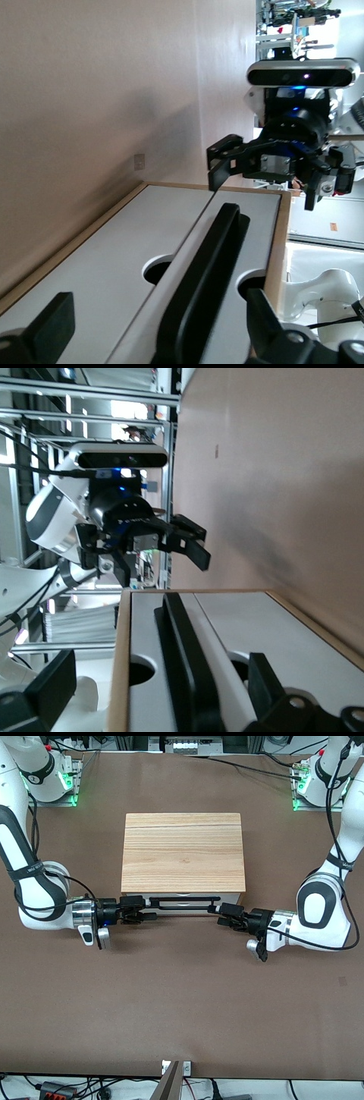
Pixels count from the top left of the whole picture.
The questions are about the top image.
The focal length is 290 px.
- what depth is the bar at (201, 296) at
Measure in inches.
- The depth is 8 in.
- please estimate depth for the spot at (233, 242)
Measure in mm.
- Looks like 267 mm.
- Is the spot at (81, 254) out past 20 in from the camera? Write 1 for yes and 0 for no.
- 0
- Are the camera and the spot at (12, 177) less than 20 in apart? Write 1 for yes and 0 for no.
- 1
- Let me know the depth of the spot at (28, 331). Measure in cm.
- 11 cm.
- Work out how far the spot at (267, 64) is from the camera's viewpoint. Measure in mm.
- Maybe 318 mm.
